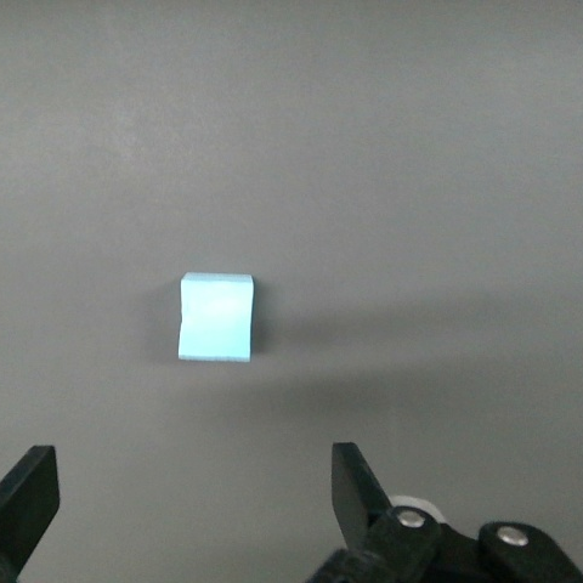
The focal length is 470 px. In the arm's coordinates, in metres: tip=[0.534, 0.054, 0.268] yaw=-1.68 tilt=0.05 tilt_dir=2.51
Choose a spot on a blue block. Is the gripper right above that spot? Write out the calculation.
Blue block: pixel (215, 333)
Spot straight below the gripper: (218, 344)
Offset right in the image ≈ -0.003 m
Offset up in the image ≈ 0.008 m
Image right, in the arm's axes = (cos(yaw), sin(yaw)) = (cos(-1.68), sin(-1.68)) = (-0.109, -0.994)
Image up, in the arm's axes = (-sin(yaw), cos(yaw)) = (0.994, -0.109)
Move = offset right * image right + offset up * image up = -0.003 * (-0.109, -0.994) + 0.008 * (0.994, -0.109) = (0.008, 0.002) m
Goal = tip + move = (0.534, 0.054) + (0.008, 0.002) = (0.542, 0.056) m
Length of the move = sqrt(0.008^2 + 0.002^2) = 0.008 m
Lined up (within 0.02 m)? 0.008 < 0.02, so yes
